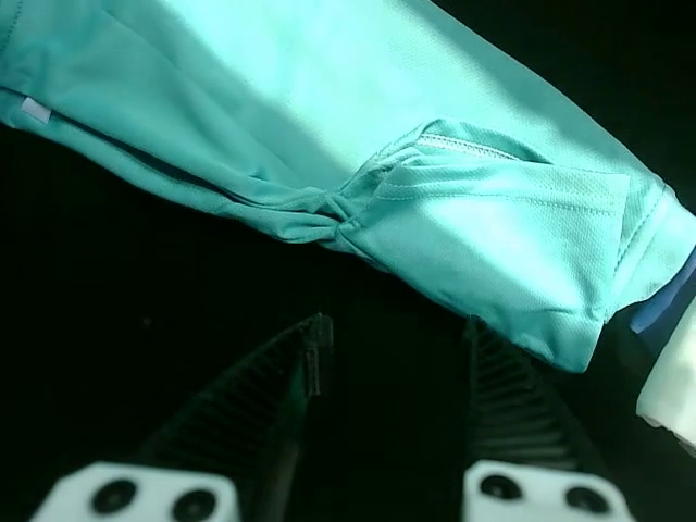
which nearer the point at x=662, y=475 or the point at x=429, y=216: point at x=429, y=216
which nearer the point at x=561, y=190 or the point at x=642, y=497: point at x=561, y=190
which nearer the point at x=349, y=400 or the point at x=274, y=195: point at x=274, y=195
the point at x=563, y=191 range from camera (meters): 0.233
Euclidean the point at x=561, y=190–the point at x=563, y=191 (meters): 0.001
